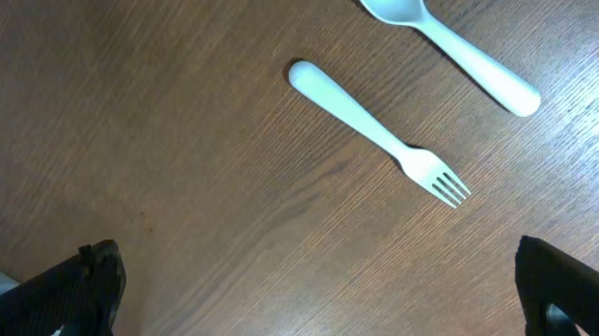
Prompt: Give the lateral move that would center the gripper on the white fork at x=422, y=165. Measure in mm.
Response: 85 mm to the right

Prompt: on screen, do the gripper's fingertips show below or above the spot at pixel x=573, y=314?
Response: Above

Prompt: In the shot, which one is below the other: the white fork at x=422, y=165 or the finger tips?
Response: The finger tips

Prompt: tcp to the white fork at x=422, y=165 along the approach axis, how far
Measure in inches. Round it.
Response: Roughly 7 in

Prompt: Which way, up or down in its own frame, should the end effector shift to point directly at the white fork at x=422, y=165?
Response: Down

